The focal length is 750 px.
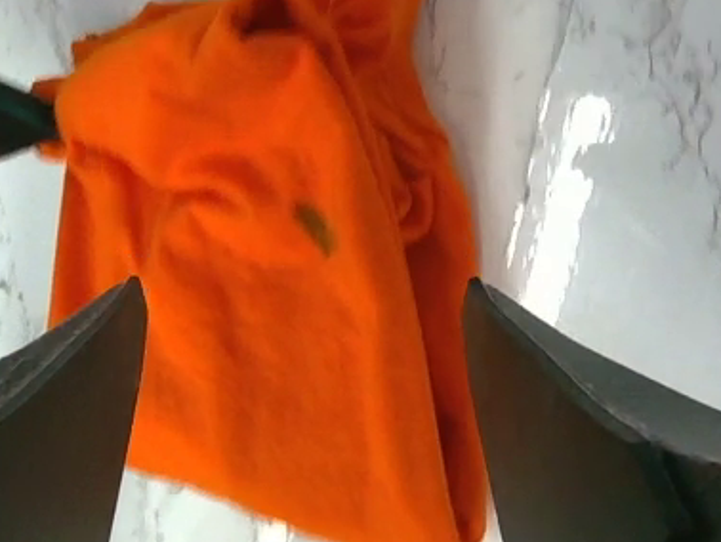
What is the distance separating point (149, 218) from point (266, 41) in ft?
0.302

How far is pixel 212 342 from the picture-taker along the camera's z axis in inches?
10.19

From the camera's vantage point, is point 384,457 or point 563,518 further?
point 384,457

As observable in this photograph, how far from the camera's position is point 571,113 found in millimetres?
214

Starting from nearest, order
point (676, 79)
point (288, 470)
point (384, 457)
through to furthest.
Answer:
1. point (676, 79)
2. point (384, 457)
3. point (288, 470)

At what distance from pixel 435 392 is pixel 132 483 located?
0.733 ft

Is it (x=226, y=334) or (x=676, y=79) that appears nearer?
(x=676, y=79)

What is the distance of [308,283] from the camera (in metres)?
0.244

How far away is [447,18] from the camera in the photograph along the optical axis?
0.748 feet

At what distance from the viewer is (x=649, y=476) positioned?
2.86 inches

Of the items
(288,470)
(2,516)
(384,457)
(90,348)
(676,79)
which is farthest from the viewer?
(288,470)

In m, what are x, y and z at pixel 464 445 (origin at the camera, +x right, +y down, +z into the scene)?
(0.032, 0.054, 0.243)

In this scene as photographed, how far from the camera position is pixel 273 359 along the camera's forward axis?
0.825 ft

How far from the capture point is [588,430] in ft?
0.287

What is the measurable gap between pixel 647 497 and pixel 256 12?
187mm

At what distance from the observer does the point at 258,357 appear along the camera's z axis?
0.834 ft

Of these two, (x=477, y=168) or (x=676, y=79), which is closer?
(x=676, y=79)

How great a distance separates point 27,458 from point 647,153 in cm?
17.4

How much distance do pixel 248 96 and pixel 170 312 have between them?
0.281 feet

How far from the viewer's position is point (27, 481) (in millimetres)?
89

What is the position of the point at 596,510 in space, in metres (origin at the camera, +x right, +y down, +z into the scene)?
(0.026, 0.026, 0.086)

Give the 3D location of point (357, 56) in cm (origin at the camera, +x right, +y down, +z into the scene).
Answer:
(-0.1, -6.5, 22.0)

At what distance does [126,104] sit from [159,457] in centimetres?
12.8
